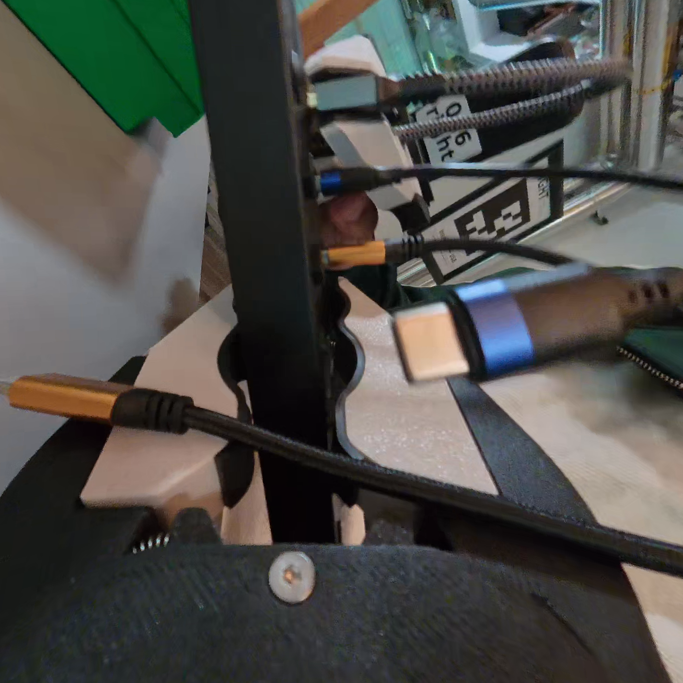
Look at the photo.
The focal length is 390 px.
The segment joining the grey braided plug at (346, 93) and the loose blue-collared plug at (461, 331) has a length of eight centimetres.
Pixel (335, 642) has a depth from the camera of five centimetres.
The scene depth at the loose gold plug at (63, 396) is seven centimetres.
The camera sees pixel (2, 446) at a depth of ten centimetres.
From the viewpoint of this photo, the black USB hub at (247, 152) is seven centimetres away.
Comparing the grey braided plug at (346, 93) with the loose blue-collared plug at (461, 331), the nearer to the camera is the loose blue-collared plug.
